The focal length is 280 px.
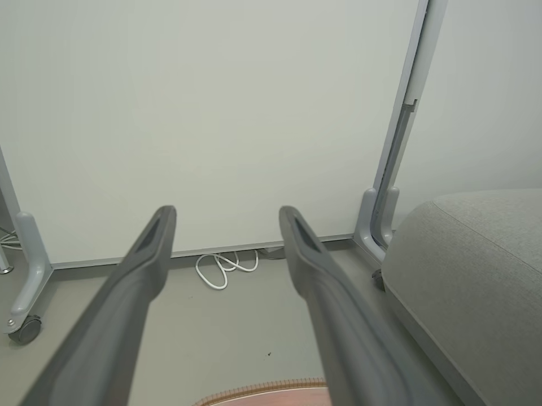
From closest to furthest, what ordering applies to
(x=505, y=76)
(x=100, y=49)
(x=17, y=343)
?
(x=100, y=49) → (x=17, y=343) → (x=505, y=76)

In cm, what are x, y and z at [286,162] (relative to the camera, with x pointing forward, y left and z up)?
(73.8, -4.1, 10.9)

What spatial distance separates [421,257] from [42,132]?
0.832 m

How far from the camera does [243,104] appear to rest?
63.4cm

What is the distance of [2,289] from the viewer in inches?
26.38

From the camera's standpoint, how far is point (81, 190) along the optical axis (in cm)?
61.1

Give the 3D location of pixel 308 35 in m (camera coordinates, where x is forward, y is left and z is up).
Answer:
(0.606, -0.084, 0.372)

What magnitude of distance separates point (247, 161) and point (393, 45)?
44.5 cm

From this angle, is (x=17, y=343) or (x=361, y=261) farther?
(x=361, y=261)

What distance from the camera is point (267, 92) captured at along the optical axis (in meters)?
0.637

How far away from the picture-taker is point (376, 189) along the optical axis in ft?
2.866

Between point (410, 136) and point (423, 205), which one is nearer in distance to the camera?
point (423, 205)

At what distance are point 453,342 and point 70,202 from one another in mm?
846

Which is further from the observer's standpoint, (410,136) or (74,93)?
(410,136)

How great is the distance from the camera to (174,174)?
2.170 ft

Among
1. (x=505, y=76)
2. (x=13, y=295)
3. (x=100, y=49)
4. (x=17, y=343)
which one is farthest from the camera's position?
(x=505, y=76)

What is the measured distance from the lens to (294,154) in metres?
0.735

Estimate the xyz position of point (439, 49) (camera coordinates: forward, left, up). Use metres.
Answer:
(0.707, -0.418, 0.383)

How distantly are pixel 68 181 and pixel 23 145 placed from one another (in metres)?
0.118

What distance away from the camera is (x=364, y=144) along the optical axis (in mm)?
784

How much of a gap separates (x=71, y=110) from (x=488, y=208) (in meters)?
0.844

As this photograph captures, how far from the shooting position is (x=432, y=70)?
730mm

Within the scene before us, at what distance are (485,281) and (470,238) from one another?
0.075m
